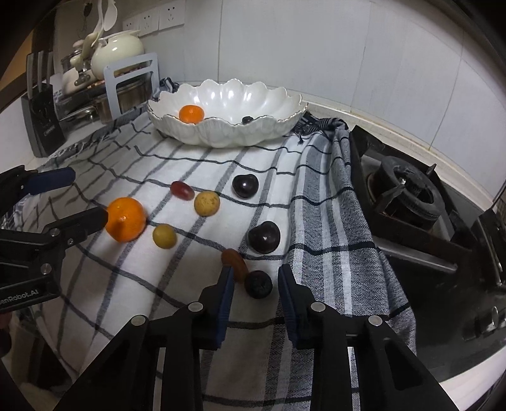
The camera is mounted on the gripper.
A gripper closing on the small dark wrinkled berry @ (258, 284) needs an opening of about 2cm.
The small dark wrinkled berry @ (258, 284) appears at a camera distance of 14cm.
